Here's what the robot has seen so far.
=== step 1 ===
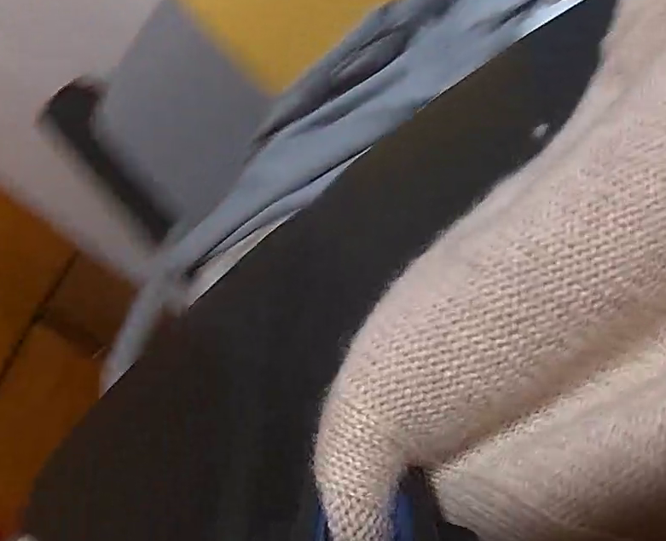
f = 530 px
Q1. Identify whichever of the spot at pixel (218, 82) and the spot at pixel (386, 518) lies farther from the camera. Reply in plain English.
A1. The spot at pixel (218, 82) is farther.

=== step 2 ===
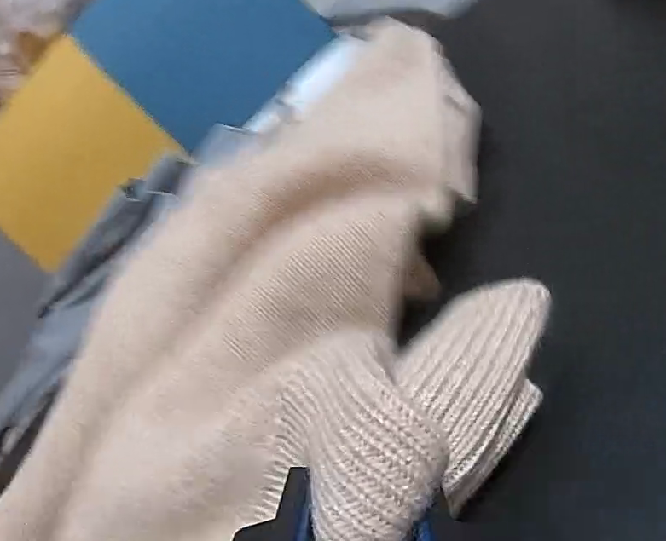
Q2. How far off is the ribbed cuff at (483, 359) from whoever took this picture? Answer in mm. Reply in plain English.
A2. Depth: 123 mm.

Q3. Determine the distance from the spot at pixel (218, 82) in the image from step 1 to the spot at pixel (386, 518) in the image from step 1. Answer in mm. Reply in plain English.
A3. approx 1074 mm

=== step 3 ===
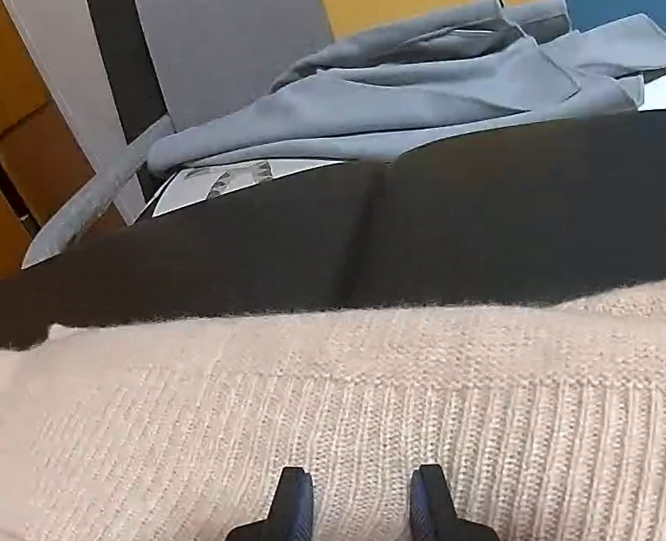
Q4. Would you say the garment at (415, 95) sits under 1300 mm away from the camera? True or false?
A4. true

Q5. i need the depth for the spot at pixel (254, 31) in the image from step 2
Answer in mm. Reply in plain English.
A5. It's about 886 mm away.

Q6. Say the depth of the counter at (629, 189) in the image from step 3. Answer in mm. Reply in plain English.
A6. Roughly 246 mm from the viewpoint.

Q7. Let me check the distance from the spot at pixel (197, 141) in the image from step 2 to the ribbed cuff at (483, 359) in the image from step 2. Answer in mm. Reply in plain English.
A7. About 915 mm apart.

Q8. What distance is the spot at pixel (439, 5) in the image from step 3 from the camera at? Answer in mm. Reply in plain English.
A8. The camera is 743 mm from the spot at pixel (439, 5) in the image from step 3.

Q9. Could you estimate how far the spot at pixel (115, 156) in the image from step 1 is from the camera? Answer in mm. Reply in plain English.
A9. Maybe 1256 mm.

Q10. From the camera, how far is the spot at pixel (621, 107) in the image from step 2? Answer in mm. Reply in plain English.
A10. 195 mm, roughly.

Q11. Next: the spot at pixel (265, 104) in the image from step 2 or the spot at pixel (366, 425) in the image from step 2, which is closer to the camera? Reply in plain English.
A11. The spot at pixel (366, 425) in the image from step 2, it seems.

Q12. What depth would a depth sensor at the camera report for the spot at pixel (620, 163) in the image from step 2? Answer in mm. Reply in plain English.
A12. Roughly 174 mm.

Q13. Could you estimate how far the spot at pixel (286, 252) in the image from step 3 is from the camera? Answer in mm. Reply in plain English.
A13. It's roughly 320 mm from the lens.

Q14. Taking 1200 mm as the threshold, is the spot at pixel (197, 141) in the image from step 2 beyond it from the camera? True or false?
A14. false

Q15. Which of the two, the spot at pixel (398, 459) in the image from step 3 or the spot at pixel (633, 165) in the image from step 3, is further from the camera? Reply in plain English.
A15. The farther one is the spot at pixel (633, 165) in the image from step 3.

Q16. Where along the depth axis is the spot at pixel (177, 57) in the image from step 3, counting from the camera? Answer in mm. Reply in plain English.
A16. Estimated at 924 mm.

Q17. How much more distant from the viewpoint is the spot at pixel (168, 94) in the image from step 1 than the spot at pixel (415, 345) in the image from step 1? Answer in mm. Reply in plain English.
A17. by 995 mm

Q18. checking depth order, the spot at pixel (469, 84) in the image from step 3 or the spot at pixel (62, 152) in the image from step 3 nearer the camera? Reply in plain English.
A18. Pretty sure it's the spot at pixel (469, 84) in the image from step 3.

